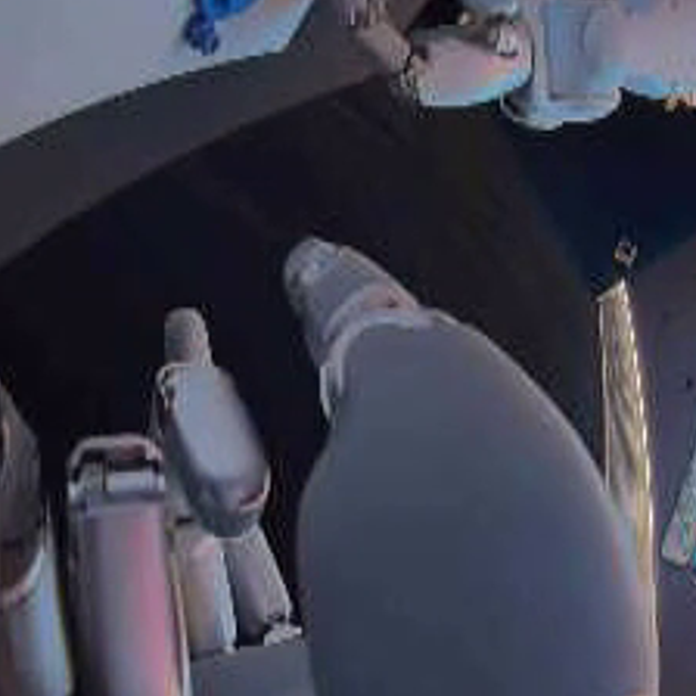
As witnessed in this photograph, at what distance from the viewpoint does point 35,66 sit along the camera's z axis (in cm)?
15.5

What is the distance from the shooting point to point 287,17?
1.145ft

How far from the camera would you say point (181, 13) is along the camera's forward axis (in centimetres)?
22.6

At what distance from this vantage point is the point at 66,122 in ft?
0.710

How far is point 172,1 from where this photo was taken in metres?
0.210
